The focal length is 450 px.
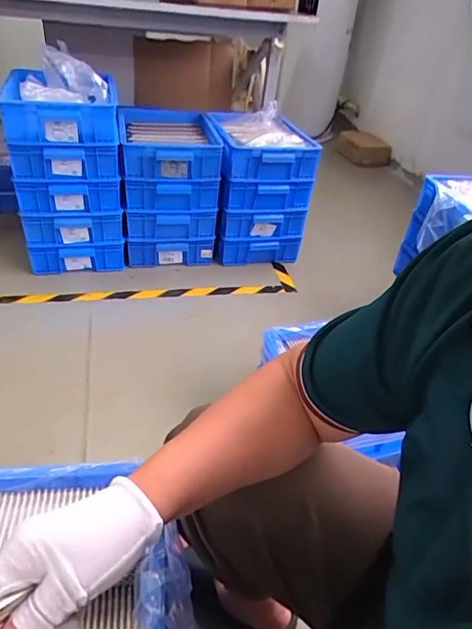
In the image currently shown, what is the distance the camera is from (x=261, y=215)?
1482 mm

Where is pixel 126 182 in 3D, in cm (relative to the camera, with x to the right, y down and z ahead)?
(-31.8, -38.2, 131.9)

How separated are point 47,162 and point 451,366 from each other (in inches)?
48.26

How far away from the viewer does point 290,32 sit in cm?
235.2

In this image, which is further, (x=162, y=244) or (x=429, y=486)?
(x=162, y=244)

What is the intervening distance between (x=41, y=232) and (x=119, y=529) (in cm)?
121.5

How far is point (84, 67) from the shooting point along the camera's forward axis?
1.226 meters

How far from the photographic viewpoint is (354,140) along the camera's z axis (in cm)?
246.4

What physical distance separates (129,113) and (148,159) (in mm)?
371

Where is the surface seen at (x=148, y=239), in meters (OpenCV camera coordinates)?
(-0.278, -0.241, 1.447)

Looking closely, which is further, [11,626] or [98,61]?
[98,61]

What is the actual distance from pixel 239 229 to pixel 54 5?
78.5cm

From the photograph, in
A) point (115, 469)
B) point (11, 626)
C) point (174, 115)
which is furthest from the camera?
point (174, 115)

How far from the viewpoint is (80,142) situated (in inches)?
48.28

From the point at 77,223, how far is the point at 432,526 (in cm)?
129.8

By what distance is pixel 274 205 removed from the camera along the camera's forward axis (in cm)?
147.5

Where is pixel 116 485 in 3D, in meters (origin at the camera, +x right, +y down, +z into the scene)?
(-0.083, 0.118, 0.311)

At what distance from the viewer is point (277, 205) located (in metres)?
1.479

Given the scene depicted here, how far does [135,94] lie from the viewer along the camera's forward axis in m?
2.050

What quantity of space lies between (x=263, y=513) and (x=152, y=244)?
116.1 cm

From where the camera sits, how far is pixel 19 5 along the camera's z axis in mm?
1219

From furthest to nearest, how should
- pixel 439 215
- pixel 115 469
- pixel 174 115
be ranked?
pixel 174 115 → pixel 439 215 → pixel 115 469

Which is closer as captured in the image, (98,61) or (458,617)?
(458,617)
